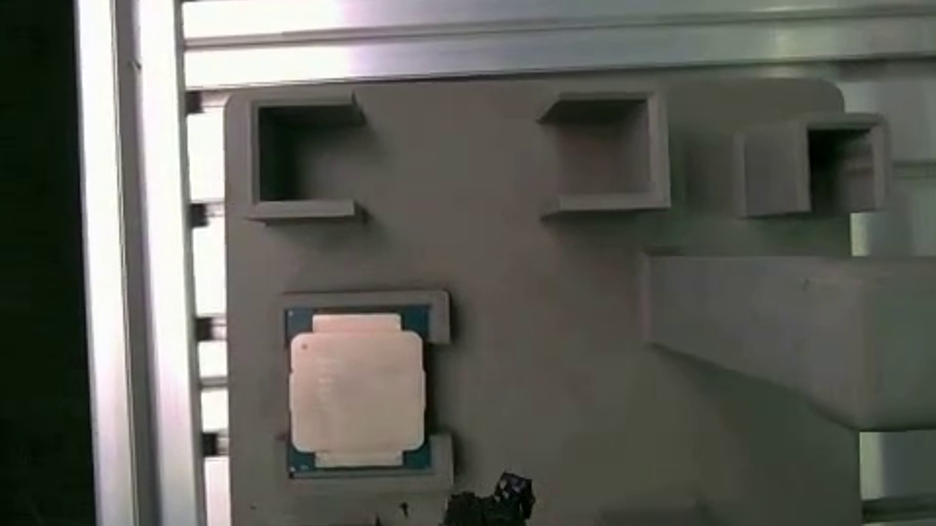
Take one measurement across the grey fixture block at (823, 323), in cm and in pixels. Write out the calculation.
Real size ≈ 2.8 cm
Edges: (822, 413), (824, 258)
Size in the image = √((824 - 822)² + (413 - 258)²) = 155 px
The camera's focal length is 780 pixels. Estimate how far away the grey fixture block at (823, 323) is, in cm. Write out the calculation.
Depth = focal length · real size / size in the image = 780 · 2.8 / 155 = 14.1 cm
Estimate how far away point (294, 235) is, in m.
0.267
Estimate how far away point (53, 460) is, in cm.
107.1
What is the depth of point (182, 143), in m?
0.272
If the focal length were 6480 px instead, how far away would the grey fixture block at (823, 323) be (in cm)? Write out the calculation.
Depth = focal length · real size / size in the image = 6480 · 2.8 / 155 = 117.1 cm
